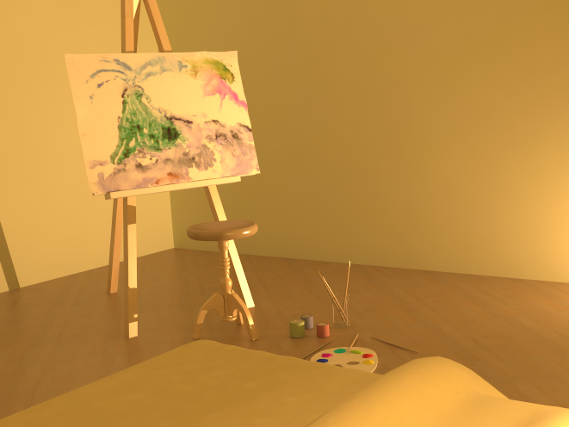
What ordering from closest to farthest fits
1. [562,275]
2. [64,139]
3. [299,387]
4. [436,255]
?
[299,387] < [562,275] < [436,255] < [64,139]

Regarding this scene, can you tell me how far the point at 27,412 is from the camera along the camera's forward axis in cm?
179

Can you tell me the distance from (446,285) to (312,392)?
287cm

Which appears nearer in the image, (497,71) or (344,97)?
(497,71)

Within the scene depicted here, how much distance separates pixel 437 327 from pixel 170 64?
1957mm

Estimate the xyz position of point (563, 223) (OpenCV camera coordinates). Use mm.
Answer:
(1578, 56, 4439)

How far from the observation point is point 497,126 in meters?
4.58

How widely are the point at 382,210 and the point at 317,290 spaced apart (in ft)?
2.73

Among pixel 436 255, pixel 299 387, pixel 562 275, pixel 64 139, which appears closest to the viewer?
pixel 299 387

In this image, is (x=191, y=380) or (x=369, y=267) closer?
(x=191, y=380)

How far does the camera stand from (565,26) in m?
4.27

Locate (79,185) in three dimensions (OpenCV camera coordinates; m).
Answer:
(-1.50, -0.20, 5.51)

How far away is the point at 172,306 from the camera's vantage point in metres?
4.40

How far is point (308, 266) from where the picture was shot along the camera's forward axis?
209 inches

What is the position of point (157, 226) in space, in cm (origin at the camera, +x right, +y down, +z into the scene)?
(-103, 11, 617)

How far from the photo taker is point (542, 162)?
445 cm

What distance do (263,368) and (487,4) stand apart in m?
3.21

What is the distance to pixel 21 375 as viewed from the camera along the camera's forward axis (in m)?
3.33

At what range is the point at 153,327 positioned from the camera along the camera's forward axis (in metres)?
3.99

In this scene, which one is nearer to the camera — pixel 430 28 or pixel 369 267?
pixel 430 28

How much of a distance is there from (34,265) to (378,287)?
238cm

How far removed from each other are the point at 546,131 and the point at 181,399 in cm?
324

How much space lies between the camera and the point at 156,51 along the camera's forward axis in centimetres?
608
